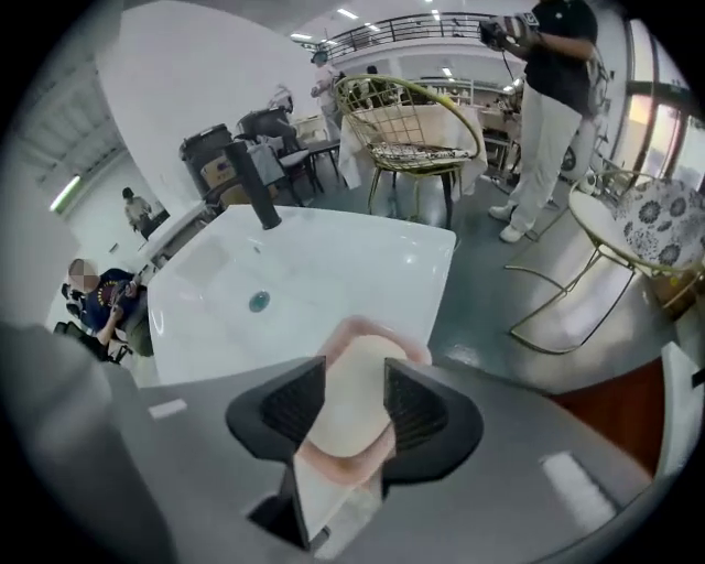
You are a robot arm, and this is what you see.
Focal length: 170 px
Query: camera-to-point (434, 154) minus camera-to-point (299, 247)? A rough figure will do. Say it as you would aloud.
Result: Fourteen centimetres.
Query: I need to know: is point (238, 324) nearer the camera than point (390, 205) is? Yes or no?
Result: Yes.
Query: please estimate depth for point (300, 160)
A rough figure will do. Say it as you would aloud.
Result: One hundred five centimetres.
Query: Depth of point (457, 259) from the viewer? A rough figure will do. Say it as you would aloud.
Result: Eighty-one centimetres.
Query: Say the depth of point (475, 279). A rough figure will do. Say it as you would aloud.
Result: Seventy-two centimetres.
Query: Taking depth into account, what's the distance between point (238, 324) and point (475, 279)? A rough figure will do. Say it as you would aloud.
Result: Ninety-five centimetres.
